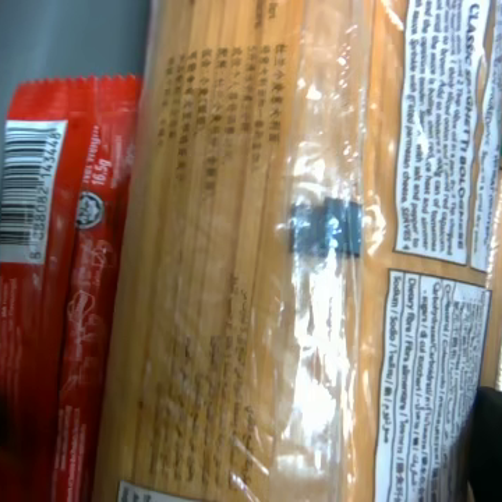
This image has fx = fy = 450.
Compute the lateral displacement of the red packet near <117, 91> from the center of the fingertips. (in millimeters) 21mm to the left
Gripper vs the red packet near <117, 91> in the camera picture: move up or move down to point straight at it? up
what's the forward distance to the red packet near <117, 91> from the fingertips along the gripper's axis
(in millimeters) 25mm
